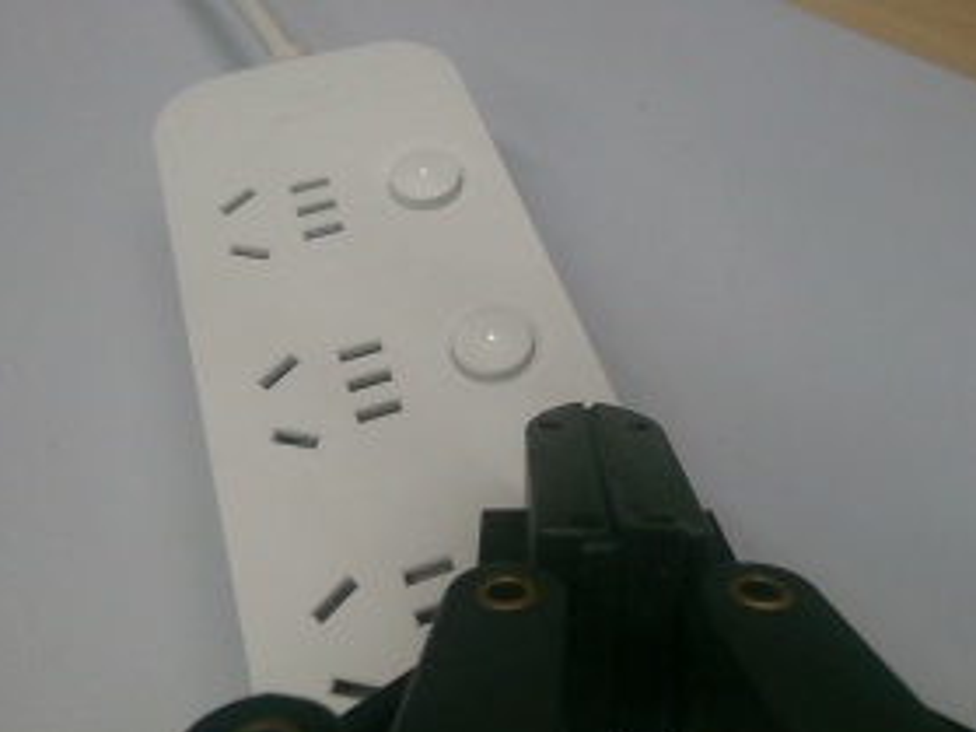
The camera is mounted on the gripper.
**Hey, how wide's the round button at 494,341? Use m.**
0.014 metres

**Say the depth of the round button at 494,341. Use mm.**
133 millimetres

